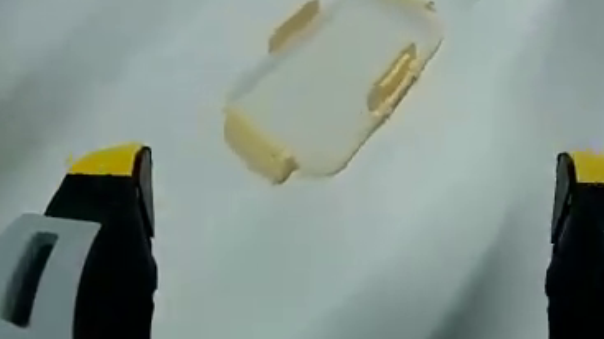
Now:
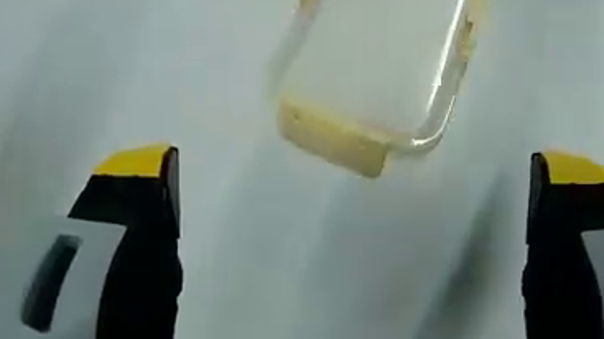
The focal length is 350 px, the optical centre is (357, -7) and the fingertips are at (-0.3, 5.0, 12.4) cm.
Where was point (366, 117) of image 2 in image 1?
[284, 140]
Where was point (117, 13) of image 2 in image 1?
[140, 23]
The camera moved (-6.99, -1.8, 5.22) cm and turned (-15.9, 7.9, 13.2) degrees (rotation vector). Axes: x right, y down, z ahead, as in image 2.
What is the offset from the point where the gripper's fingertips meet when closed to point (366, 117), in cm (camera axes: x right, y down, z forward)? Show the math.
Match in image 1: (284, 140)
Lens distortion: large, but it mostly cancels out here
Corrected for the turn = (284, 140) rotated by (15.9, -7.9, -13.2) degrees = (264, 56)
Parallax in x = 264 − 366 = -102 px
Pixels from centre = 264 − 357 = -93 px
Depth = (focal length × move right − pixels from centre × move ahead) / parallax = (350 × (-6.99) − (-93) × 5.22) / (-102) = (-2446.5 − (-485.46)) / (-102) = -1961.04 / (-102) = 19.2 cm
Right of the camera ≈ 0.5 cm
Down from the camera ≈ 7.2 cm
Offset = (right, down, depth) − fingertips = (0.5, 7.2, 19.2) − (-0.3, 5.0, 12.4) = (0.8, 2.2, 6.8) cm
If I closed now, would that point be between the fingertips? no
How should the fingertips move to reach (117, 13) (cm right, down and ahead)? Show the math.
Match in image 1: (140, 23)
Lens distortion: too large to triangulate
Depth by eye ≈ 26.3 cm
Right of the camera ≈ -21.9 cm
Down from the camera ≈ 1.9 cm
Offset = (right, down, depth) − fingertips = (-21.9, 1.9, 26.3) − (-0.3, 5.0, 12.4) = (-21.6, -3.1, 13.9) cm
If I closed now, would that point be between the fingertips? no
